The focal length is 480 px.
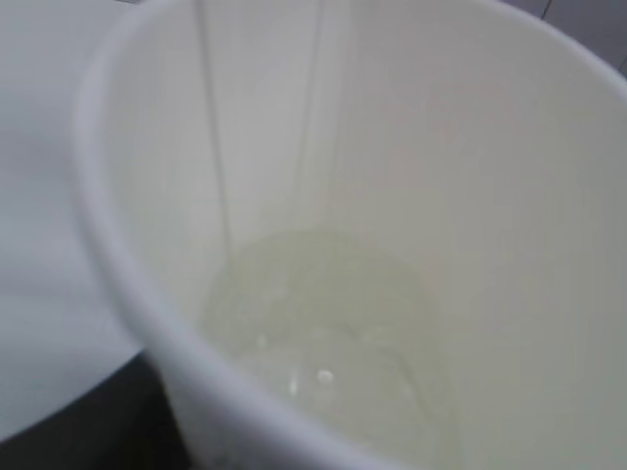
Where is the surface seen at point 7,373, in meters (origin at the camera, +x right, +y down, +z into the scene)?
(-0.109, 0.055, 0.173)

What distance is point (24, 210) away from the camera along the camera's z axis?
0.230m

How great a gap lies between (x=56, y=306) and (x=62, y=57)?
0.696 feet

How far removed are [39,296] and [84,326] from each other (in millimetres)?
25

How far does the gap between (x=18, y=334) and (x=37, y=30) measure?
0.866 ft

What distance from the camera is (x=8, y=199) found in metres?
0.233

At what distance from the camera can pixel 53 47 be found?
34.1 cm

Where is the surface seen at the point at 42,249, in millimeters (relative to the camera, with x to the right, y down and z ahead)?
(-120, 13, 215)

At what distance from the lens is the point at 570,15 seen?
56.6cm

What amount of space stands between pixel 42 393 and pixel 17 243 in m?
0.076

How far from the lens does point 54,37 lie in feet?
1.152

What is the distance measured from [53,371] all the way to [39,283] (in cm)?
4.3

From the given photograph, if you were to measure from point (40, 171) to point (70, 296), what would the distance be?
8.5 centimetres

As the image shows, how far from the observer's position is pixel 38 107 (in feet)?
0.948

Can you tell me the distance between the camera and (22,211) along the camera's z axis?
0.229m

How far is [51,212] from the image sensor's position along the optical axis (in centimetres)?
23.1

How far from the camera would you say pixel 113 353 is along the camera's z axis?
18.4 centimetres

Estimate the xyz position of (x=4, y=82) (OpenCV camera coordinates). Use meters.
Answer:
(-0.192, -0.084, 0.301)
